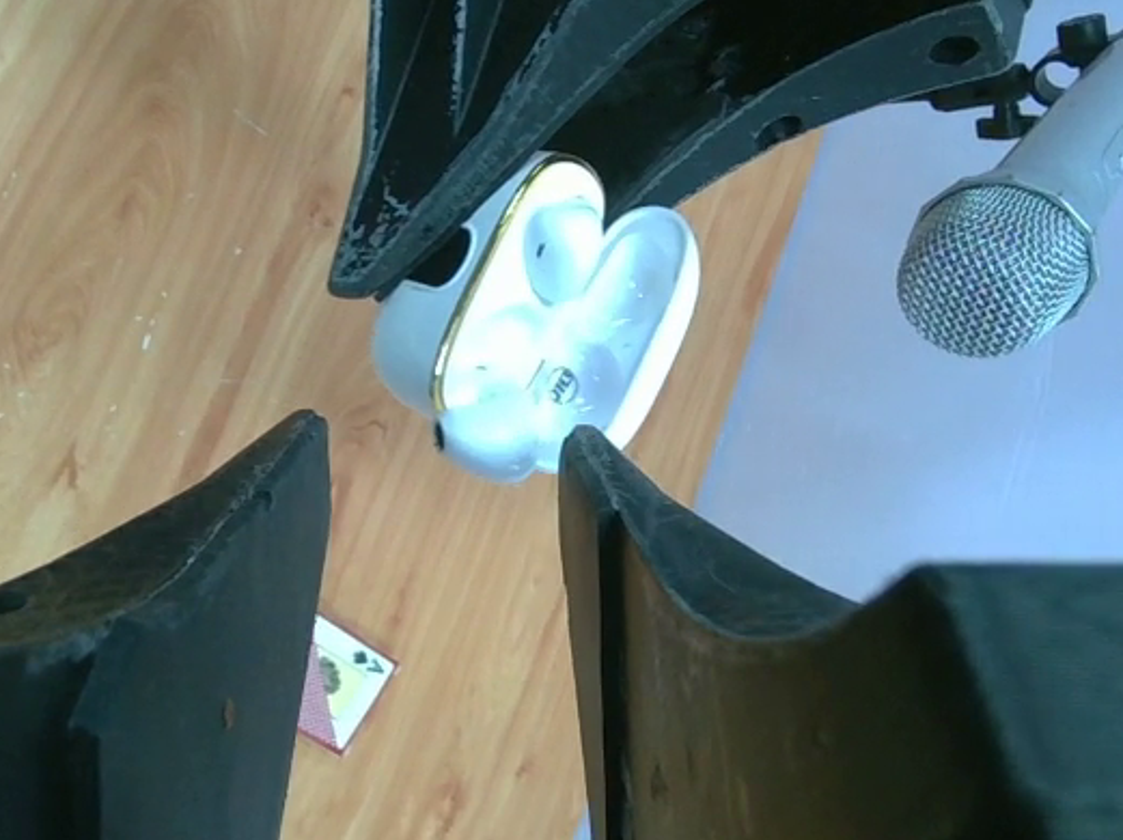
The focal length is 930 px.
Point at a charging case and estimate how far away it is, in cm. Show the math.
Location: (516, 367)
Endpoints: (435, 439), (670, 211)
Size in the image = sqrt((670 - 435)^2 + (439 - 211)^2) = 327 px
Physical size: about 6.1 cm
Distance = focal length * physical size / size in the image = 930 * 6.1 / 327 = 17.3 cm
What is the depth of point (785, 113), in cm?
17.2
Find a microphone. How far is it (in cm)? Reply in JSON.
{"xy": [999, 261], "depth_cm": 24.2}
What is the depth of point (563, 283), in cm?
16.4
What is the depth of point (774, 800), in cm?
4.9
